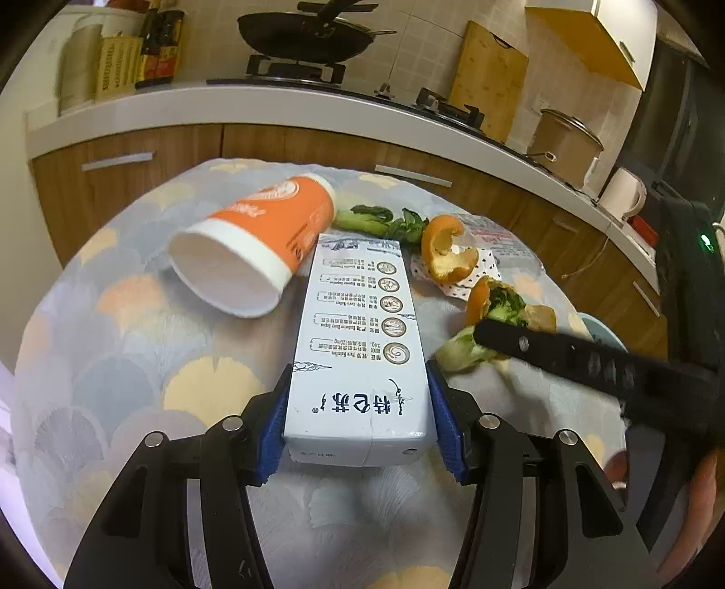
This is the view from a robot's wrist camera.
what depth is the milk carton at (358,345) at
1) 4.4 in
2) 8.1 in
3) 1.3 in
4) 2.4 in
1
Let me know the depth of the spot at (241,203).
1) 1.4 in
2) 12.4 in
3) 6.0 in
4) 2.9 in
3
Looking at this photo, what's the depth of the spot at (178,240)?
1) 10.5 in
2) 5.1 in
2
